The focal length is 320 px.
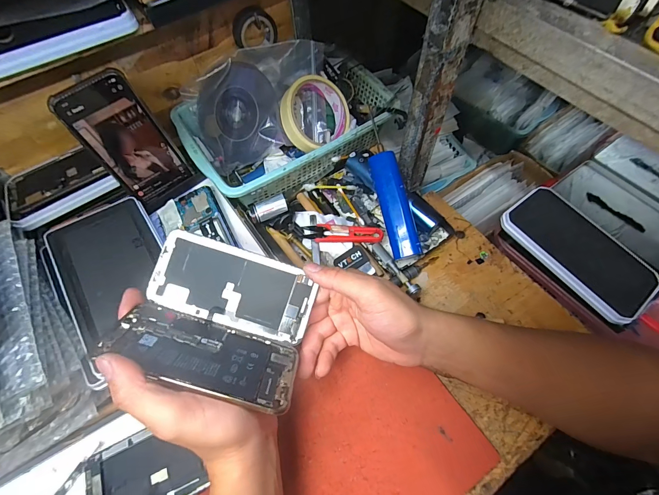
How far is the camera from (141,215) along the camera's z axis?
14.52 inches

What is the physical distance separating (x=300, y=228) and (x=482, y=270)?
9.06 inches

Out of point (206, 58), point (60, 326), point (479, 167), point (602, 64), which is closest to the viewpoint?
point (602, 64)

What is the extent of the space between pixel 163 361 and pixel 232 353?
50 mm

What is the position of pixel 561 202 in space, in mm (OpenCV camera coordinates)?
(304, -58, 420)

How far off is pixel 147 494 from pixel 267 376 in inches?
6.24

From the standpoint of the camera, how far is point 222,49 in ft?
1.391

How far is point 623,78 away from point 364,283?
0.225 metres

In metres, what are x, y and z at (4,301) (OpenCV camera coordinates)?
(-0.273, 0.046, 0.269)

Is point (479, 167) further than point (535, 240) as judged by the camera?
Yes

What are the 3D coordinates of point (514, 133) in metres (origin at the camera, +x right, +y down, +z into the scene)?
(0.363, -0.224, 0.630)

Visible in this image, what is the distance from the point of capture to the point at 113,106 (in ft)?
1.095

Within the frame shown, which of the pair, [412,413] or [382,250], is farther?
[382,250]

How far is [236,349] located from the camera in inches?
10.43

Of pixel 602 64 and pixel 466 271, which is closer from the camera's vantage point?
pixel 602 64

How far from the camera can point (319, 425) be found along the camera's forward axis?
0.320 meters

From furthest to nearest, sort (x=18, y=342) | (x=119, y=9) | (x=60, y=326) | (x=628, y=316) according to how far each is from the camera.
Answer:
(x=628, y=316), (x=60, y=326), (x=119, y=9), (x=18, y=342)

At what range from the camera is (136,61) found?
380 mm

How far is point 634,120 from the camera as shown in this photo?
0.222 m

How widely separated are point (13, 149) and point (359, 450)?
1.665ft

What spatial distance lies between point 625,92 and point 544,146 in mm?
409

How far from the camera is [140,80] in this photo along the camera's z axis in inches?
15.67

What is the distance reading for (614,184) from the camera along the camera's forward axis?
0.461 metres
